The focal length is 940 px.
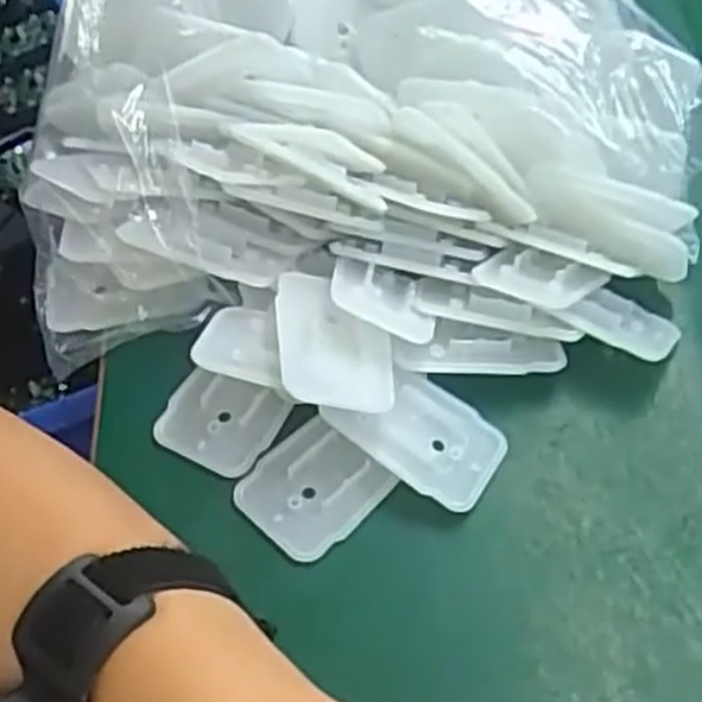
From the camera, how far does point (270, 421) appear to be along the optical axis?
0.372m

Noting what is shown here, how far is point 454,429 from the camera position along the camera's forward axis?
0.364 meters

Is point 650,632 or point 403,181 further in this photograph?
point 403,181

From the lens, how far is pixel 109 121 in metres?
0.411

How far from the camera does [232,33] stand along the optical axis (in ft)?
1.318

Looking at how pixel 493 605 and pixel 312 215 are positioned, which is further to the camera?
pixel 312 215

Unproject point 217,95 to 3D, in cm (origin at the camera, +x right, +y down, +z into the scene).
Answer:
(-5.6, -10.6, 39.8)

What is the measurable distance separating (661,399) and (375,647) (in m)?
0.150

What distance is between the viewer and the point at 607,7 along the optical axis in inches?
15.34

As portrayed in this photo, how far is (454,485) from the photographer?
0.351 metres

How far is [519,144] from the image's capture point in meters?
0.374

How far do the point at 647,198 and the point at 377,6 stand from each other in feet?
0.471

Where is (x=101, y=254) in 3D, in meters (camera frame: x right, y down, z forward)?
(-0.104, -0.040, 0.396)

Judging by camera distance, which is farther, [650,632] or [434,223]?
[434,223]

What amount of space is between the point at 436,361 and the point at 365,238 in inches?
2.43

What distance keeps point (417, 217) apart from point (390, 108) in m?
0.045

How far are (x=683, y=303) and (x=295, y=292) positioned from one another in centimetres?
16.8

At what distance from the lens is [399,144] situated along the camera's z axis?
15.16 inches

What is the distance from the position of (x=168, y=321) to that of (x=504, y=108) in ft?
0.530

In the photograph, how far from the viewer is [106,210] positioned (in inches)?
15.39

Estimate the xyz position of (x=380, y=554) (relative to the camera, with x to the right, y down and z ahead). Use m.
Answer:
(0.011, 0.075, 0.343)
